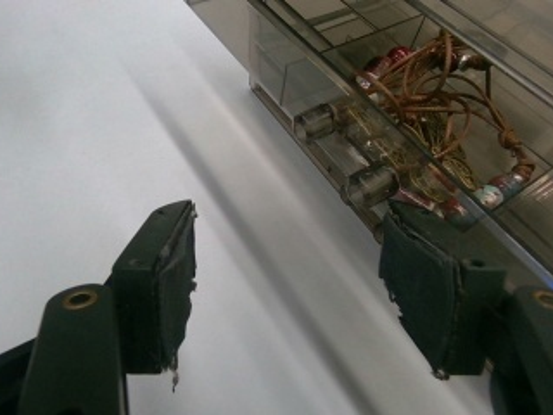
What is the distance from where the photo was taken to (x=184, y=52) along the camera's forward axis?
258mm

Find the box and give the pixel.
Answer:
(444, 104)

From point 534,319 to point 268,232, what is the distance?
13.7 cm

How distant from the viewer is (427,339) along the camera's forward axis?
0.265 ft

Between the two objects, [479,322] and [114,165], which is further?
[114,165]

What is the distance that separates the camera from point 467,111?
20.9 cm

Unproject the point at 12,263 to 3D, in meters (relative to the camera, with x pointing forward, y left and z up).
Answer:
(0.173, 0.127, -0.027)

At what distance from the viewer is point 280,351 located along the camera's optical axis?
0.163 m

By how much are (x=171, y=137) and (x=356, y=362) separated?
0.508 ft

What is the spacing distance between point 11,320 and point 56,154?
0.094 meters

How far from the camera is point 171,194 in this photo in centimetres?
19.9

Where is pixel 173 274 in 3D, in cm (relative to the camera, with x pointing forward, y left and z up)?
(7.5, 2.1, -1.3)

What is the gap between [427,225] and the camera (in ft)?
0.285

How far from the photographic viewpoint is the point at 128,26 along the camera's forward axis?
270mm

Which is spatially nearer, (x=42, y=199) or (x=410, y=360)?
(x=410, y=360)

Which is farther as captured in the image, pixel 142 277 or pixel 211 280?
pixel 211 280

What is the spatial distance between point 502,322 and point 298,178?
0.487 ft

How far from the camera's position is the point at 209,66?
0.253m
